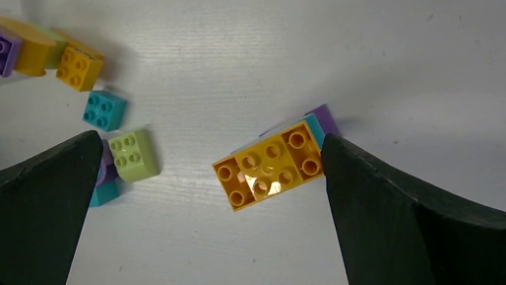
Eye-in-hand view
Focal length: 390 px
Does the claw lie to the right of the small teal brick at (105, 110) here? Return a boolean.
true
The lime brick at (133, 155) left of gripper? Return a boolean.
true
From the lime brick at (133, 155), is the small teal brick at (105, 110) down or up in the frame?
up
